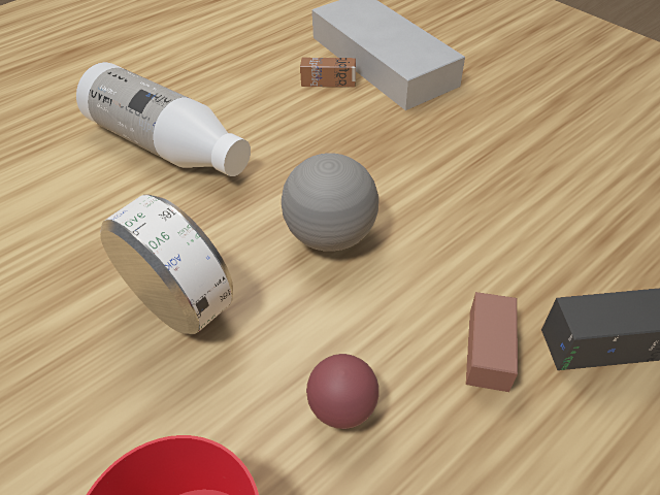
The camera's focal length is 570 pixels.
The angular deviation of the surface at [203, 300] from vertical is 9 deg.
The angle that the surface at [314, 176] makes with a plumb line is 68 deg.
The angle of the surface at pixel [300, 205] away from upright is 33 deg.
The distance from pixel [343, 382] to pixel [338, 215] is 11.0 centimetres.
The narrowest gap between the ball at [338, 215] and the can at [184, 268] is 5.9 centimetres.
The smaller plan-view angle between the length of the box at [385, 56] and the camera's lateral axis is 57 deg.
